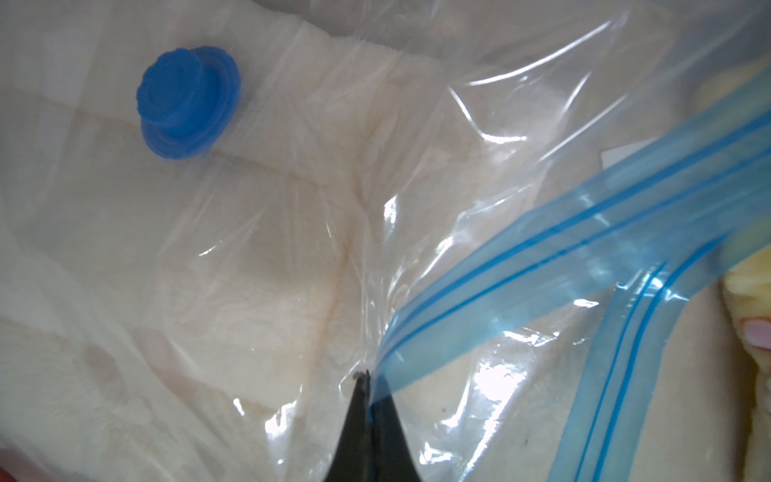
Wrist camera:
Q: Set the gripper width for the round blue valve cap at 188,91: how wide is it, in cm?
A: Something like 5.3 centimeters.
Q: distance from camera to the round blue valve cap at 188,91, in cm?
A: Maybe 13.6 centimeters.
